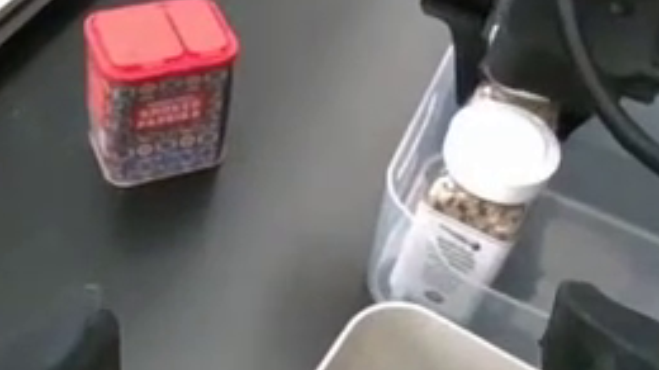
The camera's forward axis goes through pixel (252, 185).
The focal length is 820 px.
Q1. quick one: x, y, z of the white-lidded jar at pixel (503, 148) from the camera in centimeters? axes x right, y down, z forward.
A1. [9.9, -1.5, 32.5]

